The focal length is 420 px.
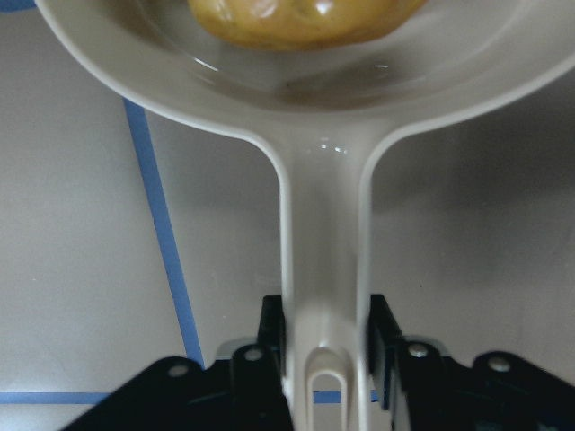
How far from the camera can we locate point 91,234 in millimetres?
234

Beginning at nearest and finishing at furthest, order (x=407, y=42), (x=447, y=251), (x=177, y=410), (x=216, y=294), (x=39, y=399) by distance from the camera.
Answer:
(x=177, y=410) < (x=407, y=42) < (x=447, y=251) < (x=216, y=294) < (x=39, y=399)

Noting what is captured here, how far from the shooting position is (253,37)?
14.6cm

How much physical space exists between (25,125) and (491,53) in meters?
0.224

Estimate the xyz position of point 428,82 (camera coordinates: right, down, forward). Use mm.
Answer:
(55, -55, 175)

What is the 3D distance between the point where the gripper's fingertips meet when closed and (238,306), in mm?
92

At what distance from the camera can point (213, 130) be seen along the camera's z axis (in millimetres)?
139

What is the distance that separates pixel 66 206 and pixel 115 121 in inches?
2.29

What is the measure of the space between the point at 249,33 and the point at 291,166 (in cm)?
4.8

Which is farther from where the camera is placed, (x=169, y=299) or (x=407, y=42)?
(x=169, y=299)

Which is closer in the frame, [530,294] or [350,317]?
[350,317]

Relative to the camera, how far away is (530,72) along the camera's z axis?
135 millimetres

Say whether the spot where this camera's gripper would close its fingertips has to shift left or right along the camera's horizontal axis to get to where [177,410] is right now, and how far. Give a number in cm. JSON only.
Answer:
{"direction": "left", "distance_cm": 3.9}

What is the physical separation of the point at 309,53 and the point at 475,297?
15.0cm

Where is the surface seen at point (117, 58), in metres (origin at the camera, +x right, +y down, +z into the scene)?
(-0.062, -0.054, 0.146)

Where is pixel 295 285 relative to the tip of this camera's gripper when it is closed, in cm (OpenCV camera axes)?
(-1.1, -1.4, -1.4)

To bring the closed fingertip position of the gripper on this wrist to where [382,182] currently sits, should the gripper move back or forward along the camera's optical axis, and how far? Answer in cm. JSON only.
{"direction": "forward", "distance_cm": 4.8}

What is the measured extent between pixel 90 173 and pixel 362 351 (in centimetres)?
16.8

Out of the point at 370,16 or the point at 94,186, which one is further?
the point at 94,186

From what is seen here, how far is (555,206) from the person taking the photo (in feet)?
0.660

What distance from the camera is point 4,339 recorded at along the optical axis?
268 mm

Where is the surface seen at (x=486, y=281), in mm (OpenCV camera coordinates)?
(100, 35, 218)

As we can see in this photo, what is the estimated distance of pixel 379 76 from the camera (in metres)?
0.179

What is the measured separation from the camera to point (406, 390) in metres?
0.094

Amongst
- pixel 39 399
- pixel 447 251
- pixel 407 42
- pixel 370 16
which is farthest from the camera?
pixel 39 399

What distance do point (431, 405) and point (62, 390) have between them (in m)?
0.278

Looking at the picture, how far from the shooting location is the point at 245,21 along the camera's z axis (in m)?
0.141
